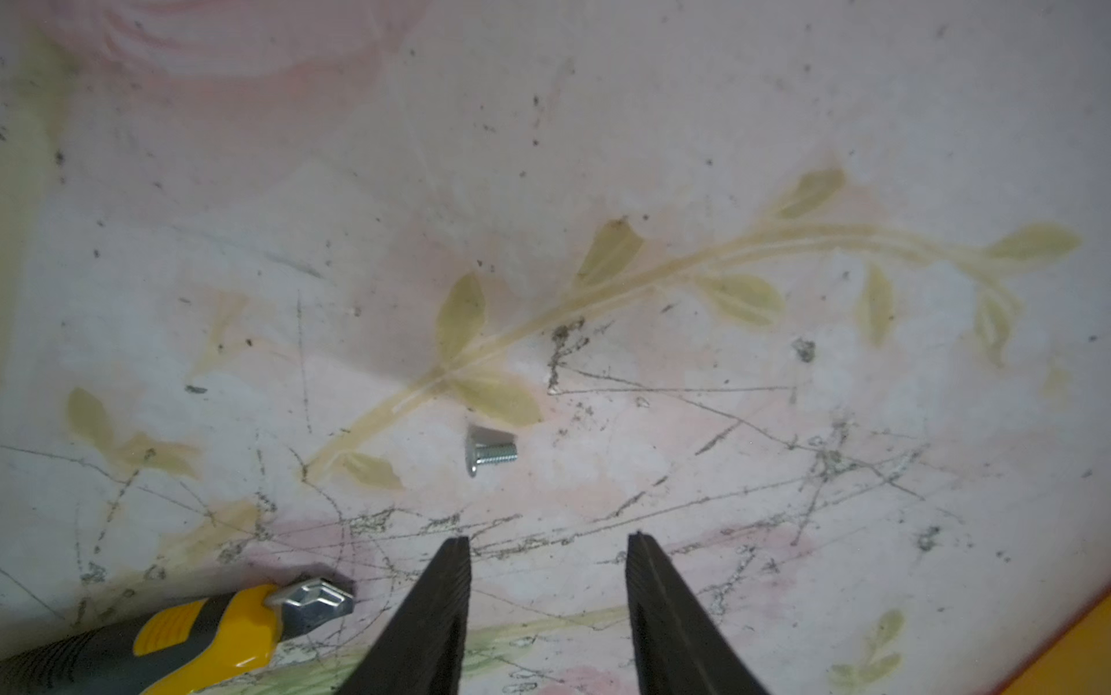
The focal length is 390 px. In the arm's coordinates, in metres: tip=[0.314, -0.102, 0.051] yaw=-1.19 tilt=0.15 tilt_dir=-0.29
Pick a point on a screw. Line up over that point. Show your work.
Screw: at (484, 454)
Spot straight below the gripper: (538, 456)
Gap right in the image: about -0.019 m
Gap up in the image: about 0.002 m
Image right, in the arm's axes = (cos(yaw), sin(yaw)) = (cos(-1.19), sin(-1.19)) = (0.372, -0.928)
Image up, in the arm's axes = (-sin(yaw), cos(yaw)) = (0.928, 0.372)
Move = gap right * image right + gap up * image up = -0.019 * (0.372, -0.928) + 0.002 * (0.928, 0.372) = (-0.005, 0.018) m
Target = tip + move = (0.314, -0.102) + (-0.005, 0.018) = (0.309, -0.084) m
Distance to move = sqrt((-0.005)^2 + 0.018^2) = 0.019 m
Lined up to begin with (within 0.02 m)? 0.019 < 0.02, so yes
